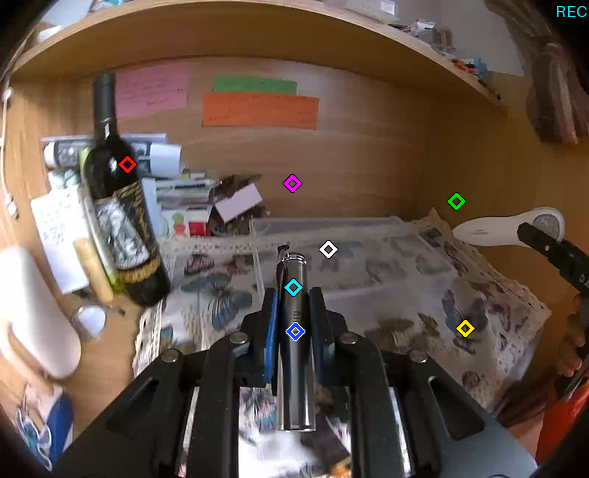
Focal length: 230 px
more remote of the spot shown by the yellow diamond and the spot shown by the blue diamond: The spot shown by the yellow diamond
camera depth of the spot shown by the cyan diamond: 11.8 cm
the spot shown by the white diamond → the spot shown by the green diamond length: 32.7 cm
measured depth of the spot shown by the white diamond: 39.5 cm
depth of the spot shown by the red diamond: 17.4 cm
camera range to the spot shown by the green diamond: 41.6 cm
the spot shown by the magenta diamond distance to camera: 43.3 cm
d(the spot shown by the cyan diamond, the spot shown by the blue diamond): 2.7 cm
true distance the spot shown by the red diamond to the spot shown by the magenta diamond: 30.9 cm
